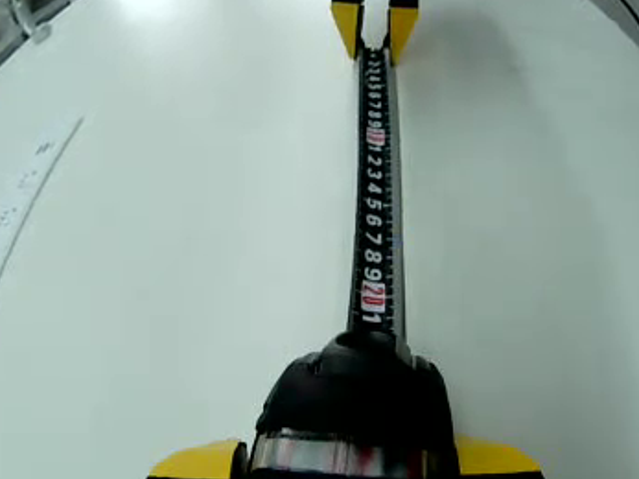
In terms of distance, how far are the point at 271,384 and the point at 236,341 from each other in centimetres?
2.7

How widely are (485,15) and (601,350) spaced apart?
0.34 m

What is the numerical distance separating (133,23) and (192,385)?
578 millimetres

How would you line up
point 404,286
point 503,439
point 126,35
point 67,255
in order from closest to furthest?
point 503,439, point 404,286, point 67,255, point 126,35

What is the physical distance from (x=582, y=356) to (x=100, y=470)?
0.770ft

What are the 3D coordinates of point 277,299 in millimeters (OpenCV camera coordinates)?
(-20, 28, 183)

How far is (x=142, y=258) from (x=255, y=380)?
0.342ft

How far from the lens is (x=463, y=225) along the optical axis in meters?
0.19

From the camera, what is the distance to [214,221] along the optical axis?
0.22 meters

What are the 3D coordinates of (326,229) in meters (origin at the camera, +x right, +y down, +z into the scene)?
(0.004, -0.005, 0.200)

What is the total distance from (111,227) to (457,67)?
0.28 meters

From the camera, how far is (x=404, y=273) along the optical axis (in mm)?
176

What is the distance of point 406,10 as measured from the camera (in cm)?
24.0

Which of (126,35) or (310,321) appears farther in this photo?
(126,35)

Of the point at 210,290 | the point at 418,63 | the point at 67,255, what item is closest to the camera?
the point at 210,290

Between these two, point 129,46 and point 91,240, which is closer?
point 91,240

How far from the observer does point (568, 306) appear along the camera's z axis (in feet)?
0.50

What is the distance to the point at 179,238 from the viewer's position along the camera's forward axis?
21.6 centimetres

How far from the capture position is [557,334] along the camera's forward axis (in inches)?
5.75

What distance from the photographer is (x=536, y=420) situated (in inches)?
5.04

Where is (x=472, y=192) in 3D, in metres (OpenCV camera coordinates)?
(0.081, -0.026, 0.197)

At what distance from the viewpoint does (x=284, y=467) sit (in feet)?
0.23

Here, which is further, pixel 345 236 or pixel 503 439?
pixel 345 236
